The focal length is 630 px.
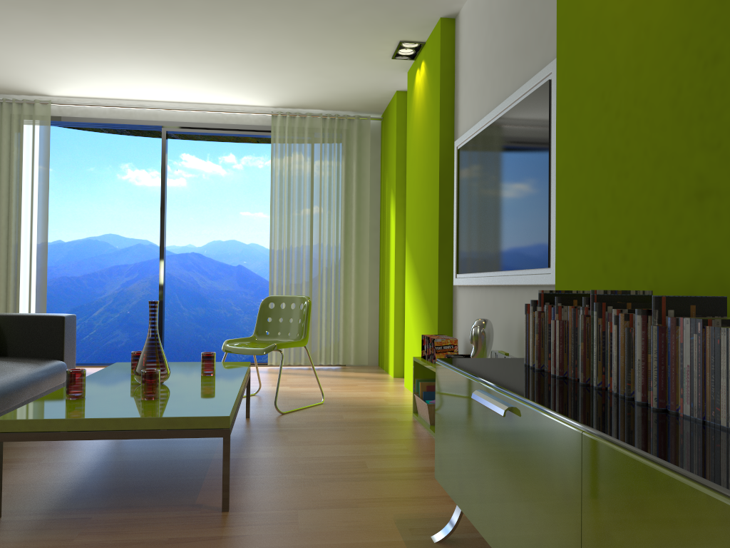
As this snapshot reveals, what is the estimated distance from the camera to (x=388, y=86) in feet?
18.7

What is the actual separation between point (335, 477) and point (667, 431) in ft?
6.12

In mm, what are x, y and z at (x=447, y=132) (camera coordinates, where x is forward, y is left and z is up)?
(4228, -551, 946)

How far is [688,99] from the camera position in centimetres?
164

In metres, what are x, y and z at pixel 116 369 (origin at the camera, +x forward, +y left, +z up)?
(3.55, 1.39, -0.53)

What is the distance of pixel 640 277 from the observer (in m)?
1.85

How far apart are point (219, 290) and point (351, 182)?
6683mm

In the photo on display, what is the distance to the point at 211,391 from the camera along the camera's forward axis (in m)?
2.84

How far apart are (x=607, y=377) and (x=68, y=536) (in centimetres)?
175

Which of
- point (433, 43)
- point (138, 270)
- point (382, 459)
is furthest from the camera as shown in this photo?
point (138, 270)

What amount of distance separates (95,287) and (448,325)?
948 cm

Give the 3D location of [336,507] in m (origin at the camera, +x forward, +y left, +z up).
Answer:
(2.36, 0.11, -0.87)

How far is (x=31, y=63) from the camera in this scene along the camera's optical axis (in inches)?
205

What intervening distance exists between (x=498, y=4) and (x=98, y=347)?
10.6 m

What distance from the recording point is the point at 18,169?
20.1 feet

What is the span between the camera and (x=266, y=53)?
4.94 meters

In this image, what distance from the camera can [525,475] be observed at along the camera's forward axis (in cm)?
137

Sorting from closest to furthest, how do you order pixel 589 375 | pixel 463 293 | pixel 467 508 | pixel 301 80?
pixel 589 375 → pixel 467 508 → pixel 463 293 → pixel 301 80

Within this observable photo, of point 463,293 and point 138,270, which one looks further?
point 138,270

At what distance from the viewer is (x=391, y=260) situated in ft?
19.5

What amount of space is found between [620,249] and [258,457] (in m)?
1.95

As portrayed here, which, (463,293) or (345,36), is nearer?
(463,293)
